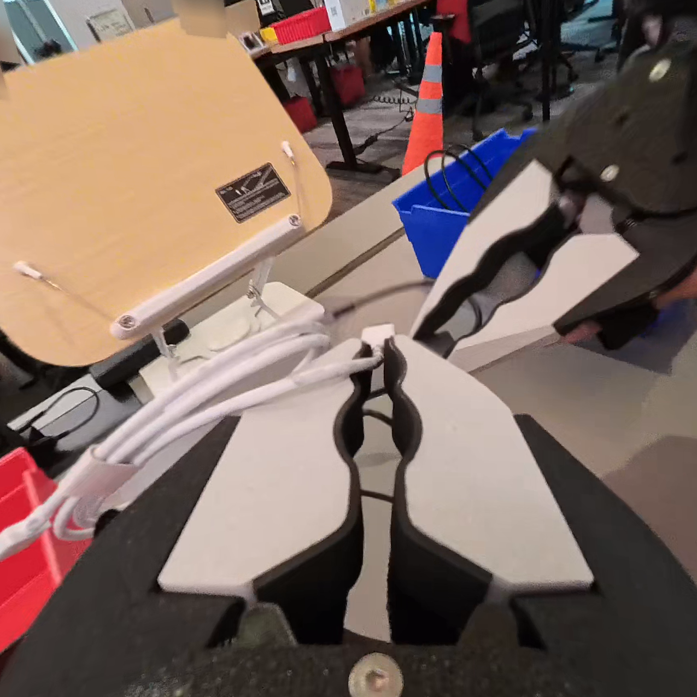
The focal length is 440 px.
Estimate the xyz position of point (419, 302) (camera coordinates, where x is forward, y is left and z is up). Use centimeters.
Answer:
(52.4, -8.5, 5.3)

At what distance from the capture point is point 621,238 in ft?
0.555

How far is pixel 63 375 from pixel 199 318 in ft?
5.505

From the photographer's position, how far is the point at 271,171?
0.493 m

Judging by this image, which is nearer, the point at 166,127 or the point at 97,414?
the point at 166,127

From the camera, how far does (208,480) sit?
8.0 centimetres

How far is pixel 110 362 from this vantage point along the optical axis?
0.586 meters

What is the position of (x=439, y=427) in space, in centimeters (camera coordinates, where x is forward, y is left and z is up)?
(8.9, -1.9, -1.7)

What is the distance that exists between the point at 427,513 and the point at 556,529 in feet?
0.068

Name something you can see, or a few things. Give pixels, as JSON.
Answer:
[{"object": "coiled white cable", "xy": [222, 380]}]

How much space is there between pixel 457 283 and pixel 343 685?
0.186 m

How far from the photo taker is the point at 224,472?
8.2 centimetres

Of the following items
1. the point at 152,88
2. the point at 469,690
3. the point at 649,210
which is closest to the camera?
the point at 469,690

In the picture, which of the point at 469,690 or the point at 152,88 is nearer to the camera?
the point at 469,690

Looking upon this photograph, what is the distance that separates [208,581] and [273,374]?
0.208ft

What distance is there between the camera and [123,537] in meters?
0.070

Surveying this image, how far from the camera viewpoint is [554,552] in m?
0.063

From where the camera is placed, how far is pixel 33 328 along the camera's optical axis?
0.395 meters
